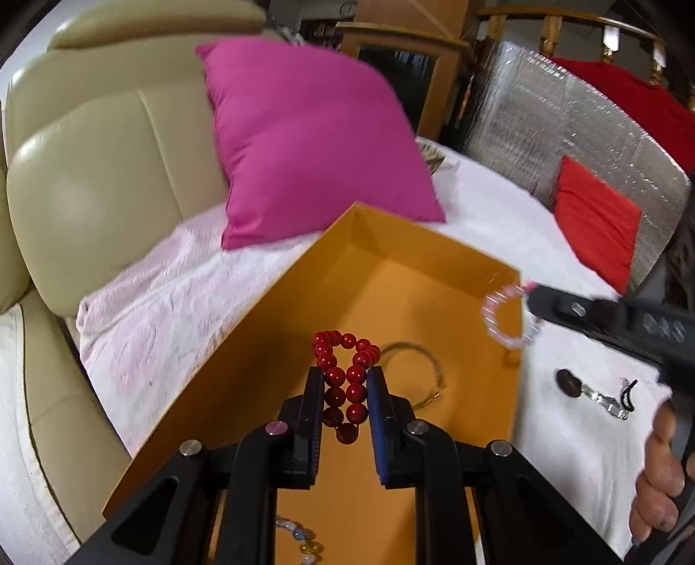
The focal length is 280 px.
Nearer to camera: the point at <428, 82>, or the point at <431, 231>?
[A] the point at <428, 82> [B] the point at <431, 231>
B
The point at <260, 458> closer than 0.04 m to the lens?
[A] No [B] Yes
A
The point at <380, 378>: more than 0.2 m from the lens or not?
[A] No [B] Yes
A
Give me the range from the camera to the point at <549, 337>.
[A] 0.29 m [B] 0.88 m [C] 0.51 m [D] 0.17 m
A
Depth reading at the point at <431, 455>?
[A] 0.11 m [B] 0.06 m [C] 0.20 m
B
